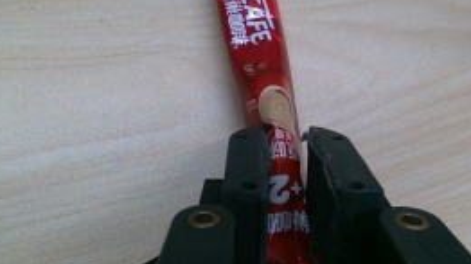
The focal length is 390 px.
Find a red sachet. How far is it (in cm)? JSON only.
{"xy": [248, 11], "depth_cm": 11.6}
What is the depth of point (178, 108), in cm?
12.4
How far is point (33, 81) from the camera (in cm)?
12.2
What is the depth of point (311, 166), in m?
0.089
